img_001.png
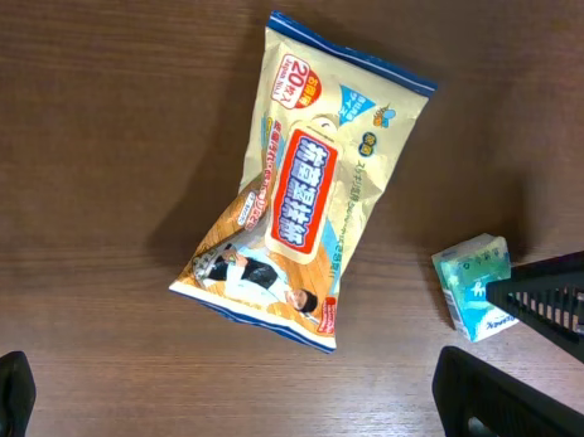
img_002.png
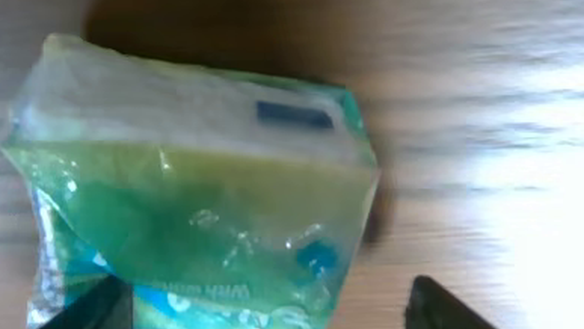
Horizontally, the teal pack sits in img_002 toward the left.
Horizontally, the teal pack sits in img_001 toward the right.
